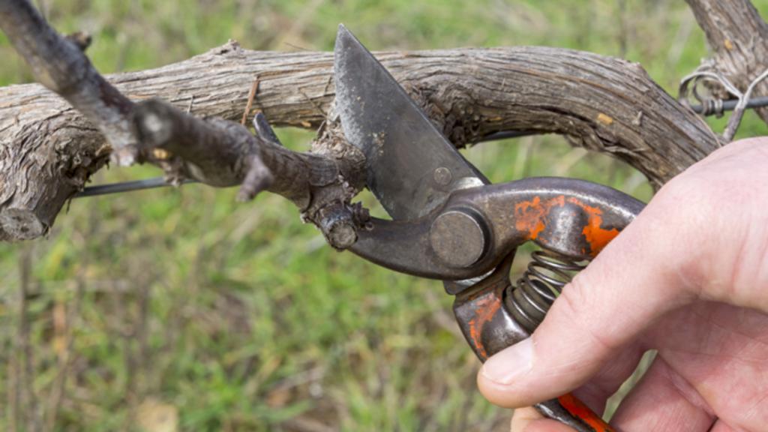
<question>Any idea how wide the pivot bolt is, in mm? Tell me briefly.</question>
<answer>The pivot bolt: about 16 mm.</answer>
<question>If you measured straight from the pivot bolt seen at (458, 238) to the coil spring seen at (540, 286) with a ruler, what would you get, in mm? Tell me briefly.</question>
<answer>Just about 29 mm.</answer>
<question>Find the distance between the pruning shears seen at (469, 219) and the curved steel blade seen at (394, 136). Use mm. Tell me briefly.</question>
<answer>Straight line: 33 mm.</answer>
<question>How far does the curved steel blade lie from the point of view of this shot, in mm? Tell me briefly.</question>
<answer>It's about 342 mm away.</answer>
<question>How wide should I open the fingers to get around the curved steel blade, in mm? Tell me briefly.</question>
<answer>I'd put it at 20 mm.</answer>
